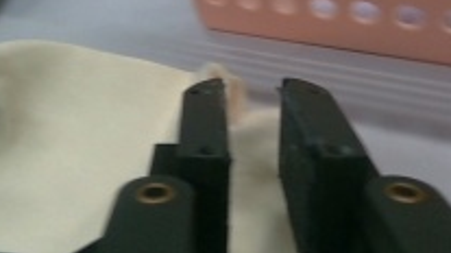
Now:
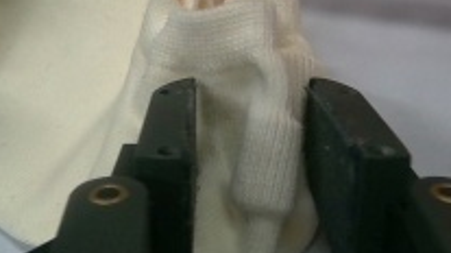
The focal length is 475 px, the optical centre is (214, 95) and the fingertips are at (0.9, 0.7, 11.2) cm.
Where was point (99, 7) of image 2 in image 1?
[115, 94]
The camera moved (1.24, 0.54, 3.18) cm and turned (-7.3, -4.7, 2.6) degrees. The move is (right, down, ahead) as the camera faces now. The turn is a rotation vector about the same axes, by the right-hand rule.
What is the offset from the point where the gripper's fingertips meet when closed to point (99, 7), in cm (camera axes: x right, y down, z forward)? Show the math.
Same point in image 1: (115, 94)
Lens distortion: small
Corrected for the turn = (115, 94) rotated by (7.3, 4.7, -2.6) degrees = (153, 37)
Shift in x = 153 - 99 = 54 px
Pixels from centre = 153 - 214 = -61 px
Depth = (focal length · move right - pixels from centre · move ahead) / shift = (475 · 1.24 - (-61) · 3.18) / 54 = (589 - (-193.98)) / 54 = 782.98 / 54 = 14.5 cm
Right of the camera = (x - centre x) · depth / focal length = (99 - 214) · 14.5 / 475 = -3.5 cm
Down from the camera = (y - centre y) · depth / focal length = (7 - 95) · 14.5 / 475 = -2.7 cm
Offset = (right, down, depth) - fingertips = (-3.5, -2.7, 14.5) - (0.9, 0.7, 11.2) = (-4.4, -3.4, 3.3) cm
If I closed now, would that point be between the fingertips? no
